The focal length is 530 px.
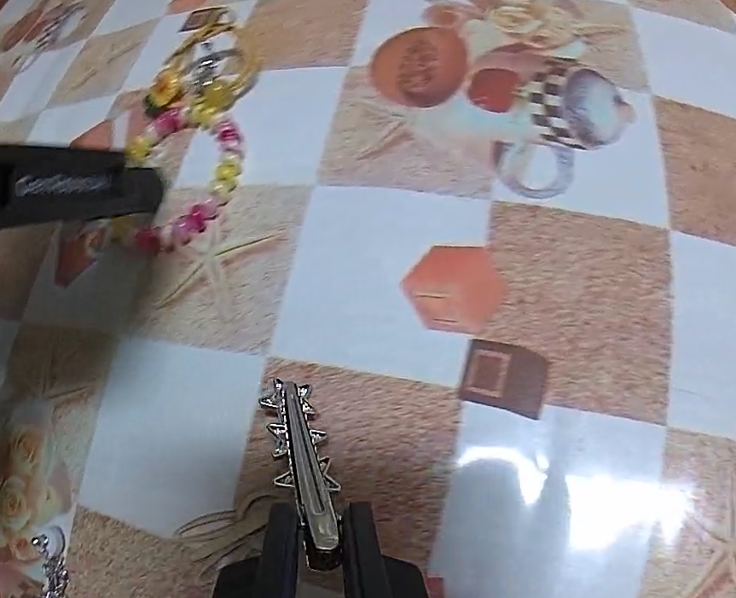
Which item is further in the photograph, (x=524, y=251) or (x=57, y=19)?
(x=57, y=19)

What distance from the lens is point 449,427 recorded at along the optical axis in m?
0.149

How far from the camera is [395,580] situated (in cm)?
8.0

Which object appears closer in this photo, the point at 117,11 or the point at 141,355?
the point at 141,355

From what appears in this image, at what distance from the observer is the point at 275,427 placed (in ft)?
0.498

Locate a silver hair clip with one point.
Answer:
[304,455]

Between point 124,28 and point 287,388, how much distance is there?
271 millimetres

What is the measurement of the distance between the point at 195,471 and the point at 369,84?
0.166 m

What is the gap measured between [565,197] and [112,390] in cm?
17.8

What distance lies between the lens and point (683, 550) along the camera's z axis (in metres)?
0.121

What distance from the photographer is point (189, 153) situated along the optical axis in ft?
0.705

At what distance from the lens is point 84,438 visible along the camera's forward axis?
171 mm

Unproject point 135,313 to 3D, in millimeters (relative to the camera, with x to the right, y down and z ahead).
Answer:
(-89, 4, 188)

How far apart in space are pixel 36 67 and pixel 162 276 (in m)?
0.241

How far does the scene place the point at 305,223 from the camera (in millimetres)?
187

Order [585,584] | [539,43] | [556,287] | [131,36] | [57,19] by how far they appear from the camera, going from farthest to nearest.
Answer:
[57,19] → [131,36] → [539,43] → [556,287] → [585,584]

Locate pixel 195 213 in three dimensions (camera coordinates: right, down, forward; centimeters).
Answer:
(-6.8, -3.6, 20.0)

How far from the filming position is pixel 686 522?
0.124 metres
